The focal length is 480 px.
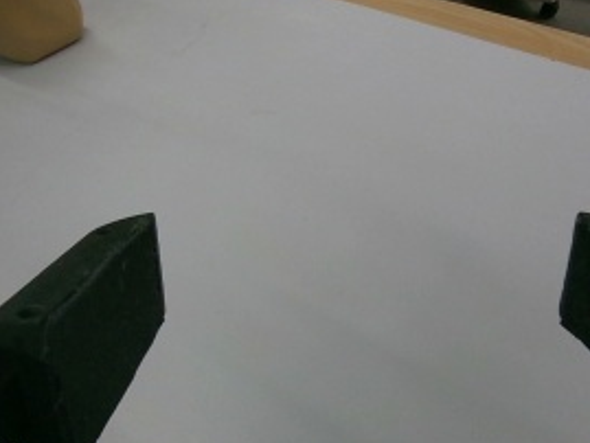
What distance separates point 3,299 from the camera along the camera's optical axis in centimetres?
21.5

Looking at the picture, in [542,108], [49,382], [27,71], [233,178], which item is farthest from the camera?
[27,71]

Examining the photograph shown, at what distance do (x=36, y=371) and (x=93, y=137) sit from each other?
0.250 m

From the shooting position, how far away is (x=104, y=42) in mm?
359

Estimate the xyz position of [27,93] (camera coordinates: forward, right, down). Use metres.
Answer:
(0.317, -0.175, -0.084)

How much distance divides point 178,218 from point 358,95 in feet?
0.475

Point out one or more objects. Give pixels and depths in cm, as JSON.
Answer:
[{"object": "cup", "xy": [9, 3], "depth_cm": 30.8}]

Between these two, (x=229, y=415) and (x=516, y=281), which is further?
(x=516, y=281)

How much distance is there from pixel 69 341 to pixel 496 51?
0.358 meters

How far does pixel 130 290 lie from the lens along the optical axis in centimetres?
8.3

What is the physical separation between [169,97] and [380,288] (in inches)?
7.46

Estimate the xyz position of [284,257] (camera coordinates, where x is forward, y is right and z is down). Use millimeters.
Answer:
(225, -5, 17)

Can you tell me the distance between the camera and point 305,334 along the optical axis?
19.9 cm

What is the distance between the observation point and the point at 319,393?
0.183 meters

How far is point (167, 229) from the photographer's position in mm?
238

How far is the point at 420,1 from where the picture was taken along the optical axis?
0.440 m

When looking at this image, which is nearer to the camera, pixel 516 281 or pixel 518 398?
pixel 518 398

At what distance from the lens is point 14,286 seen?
0.718 feet
